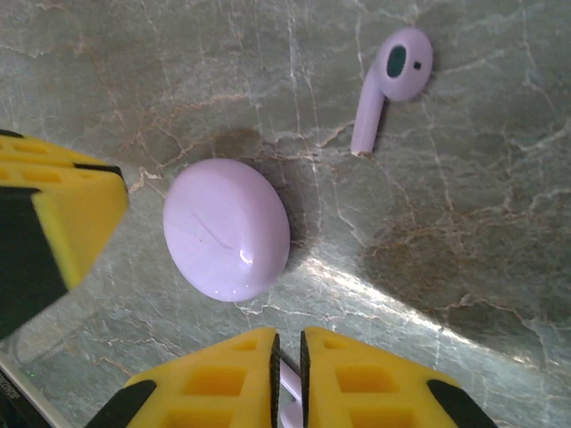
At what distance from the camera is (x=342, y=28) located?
95 millimetres

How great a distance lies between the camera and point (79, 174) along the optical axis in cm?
11.4

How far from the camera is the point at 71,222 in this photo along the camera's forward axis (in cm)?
10.3

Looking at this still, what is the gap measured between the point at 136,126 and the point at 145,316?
0.322ft

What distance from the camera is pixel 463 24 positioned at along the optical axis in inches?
3.13

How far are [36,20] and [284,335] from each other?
0.20 m

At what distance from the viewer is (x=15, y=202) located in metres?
0.09

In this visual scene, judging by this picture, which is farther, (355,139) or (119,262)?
(119,262)

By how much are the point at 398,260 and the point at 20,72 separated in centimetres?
22.7

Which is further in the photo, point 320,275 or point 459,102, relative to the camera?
point 320,275

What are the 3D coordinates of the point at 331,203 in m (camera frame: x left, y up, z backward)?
(-0.013, 0.002, -0.109)

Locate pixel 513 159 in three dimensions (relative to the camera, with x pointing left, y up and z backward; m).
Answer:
(-0.052, 0.012, -0.080)

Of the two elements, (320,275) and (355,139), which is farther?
(320,275)

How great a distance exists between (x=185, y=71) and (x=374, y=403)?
0.12m

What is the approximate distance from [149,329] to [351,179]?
0.14 m

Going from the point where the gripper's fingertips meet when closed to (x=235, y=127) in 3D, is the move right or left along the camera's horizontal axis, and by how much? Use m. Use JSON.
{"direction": "left", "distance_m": 0.019}

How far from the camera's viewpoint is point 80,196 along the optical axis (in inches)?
4.09

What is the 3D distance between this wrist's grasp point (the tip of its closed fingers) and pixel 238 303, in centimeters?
5.3

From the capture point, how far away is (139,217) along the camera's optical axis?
0.17 m

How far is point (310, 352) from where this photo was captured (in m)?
0.07

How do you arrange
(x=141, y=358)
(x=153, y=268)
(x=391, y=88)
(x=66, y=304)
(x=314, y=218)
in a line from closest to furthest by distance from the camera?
(x=391, y=88) < (x=314, y=218) < (x=153, y=268) < (x=141, y=358) < (x=66, y=304)

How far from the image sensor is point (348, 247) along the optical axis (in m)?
0.11

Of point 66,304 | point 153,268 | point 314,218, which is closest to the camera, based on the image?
point 314,218

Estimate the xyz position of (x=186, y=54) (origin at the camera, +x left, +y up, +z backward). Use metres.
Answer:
(0.037, 0.057, -0.126)

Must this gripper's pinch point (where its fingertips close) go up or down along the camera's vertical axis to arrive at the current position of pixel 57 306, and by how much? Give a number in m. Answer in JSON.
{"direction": "down", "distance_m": 0.032}

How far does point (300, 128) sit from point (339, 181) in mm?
21

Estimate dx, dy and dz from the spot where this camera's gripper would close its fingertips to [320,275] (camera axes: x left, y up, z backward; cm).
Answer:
(-1.0, 1.4, -2.4)
